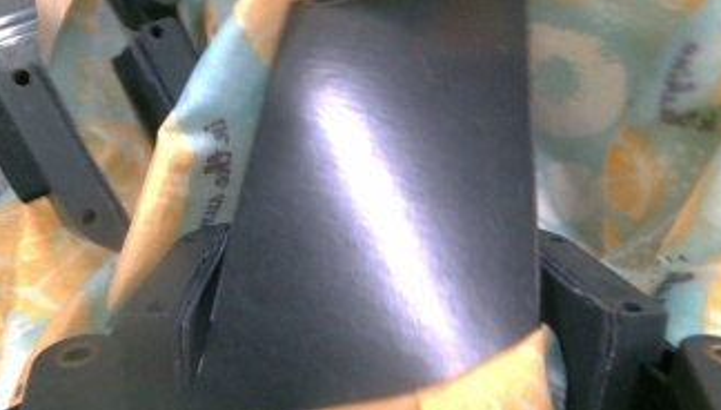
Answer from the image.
direct distance the dark box located at <388, 186>–the surface at <7, 50>: 52.5 inches
the dark box located at <388, 186> camera depth: 3.3 inches
nearest pick (the surface at <421, 359>, the surface at <7, 50>): the surface at <421, 359>
